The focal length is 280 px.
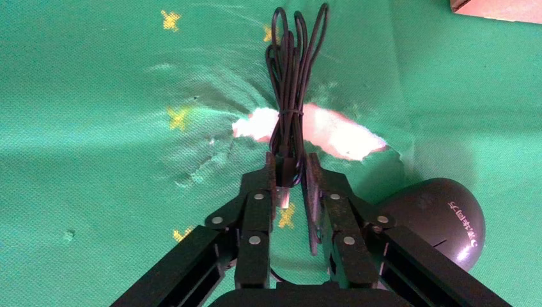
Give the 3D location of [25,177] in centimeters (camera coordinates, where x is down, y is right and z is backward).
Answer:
(1.3, -15.6, -17.4)

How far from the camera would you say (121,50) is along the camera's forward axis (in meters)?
0.190

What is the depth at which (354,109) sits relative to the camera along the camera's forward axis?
8.49 inches

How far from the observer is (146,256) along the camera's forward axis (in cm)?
18.0

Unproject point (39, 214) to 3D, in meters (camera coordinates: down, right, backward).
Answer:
(0.036, -0.147, -0.173)

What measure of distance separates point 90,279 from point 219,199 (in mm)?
93

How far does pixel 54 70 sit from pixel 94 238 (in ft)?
0.373

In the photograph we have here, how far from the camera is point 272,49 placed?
0.202m

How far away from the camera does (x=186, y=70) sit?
0.640 ft

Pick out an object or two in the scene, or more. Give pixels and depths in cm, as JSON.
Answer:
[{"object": "black mouse", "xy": [436, 217], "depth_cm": 17.4}]

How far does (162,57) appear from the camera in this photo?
0.636 ft

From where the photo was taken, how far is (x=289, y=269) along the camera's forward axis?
192 millimetres

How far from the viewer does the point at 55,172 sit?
0.581ft

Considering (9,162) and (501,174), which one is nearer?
(9,162)

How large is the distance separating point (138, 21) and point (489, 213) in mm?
307

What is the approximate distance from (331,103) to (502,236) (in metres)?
0.176
